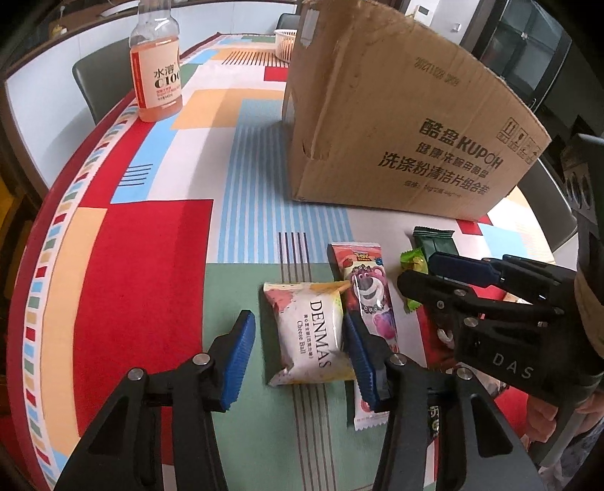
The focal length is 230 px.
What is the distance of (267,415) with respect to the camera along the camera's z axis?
0.11m

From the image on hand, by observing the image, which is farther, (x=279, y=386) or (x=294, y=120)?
(x=294, y=120)

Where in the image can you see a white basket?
(285, 44)

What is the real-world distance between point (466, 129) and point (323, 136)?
0.337 feet

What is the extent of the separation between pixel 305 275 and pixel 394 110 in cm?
11.8

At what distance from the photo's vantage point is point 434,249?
0.17m

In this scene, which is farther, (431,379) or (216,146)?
(216,146)

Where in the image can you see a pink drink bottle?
(156, 76)

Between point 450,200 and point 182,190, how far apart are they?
9.31 inches

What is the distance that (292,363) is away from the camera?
103mm

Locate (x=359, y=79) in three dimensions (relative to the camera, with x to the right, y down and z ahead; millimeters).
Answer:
(30, -89, 89)

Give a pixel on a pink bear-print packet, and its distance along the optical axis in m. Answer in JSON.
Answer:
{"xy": [370, 298], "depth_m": 0.139}

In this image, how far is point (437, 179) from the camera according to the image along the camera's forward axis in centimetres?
15.7

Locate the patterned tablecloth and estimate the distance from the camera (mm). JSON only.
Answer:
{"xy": [143, 264], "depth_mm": 131}

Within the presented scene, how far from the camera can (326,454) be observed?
0.10 meters

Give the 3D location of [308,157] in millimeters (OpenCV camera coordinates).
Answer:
(6, -62, 136)

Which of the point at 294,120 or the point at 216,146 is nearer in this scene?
the point at 294,120

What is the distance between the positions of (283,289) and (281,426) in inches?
3.19

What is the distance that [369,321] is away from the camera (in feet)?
0.43

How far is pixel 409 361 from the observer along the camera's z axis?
0.239 ft

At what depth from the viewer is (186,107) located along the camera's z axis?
0.766 ft
